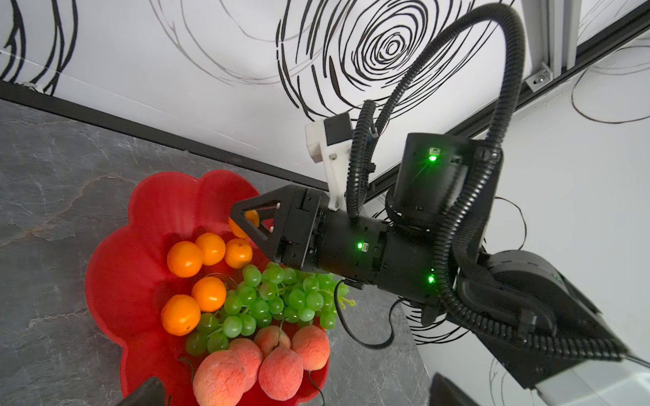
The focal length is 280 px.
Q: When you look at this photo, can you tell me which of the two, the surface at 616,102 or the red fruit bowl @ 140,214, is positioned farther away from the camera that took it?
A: The surface at 616,102.
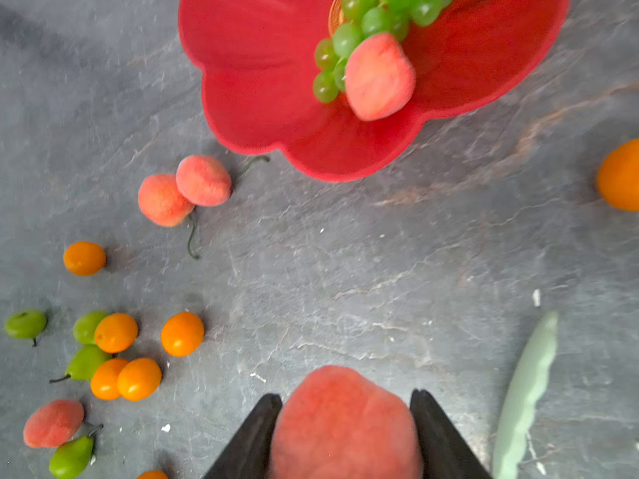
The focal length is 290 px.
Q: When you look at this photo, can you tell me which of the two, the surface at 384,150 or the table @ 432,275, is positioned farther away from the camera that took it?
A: The table @ 432,275.
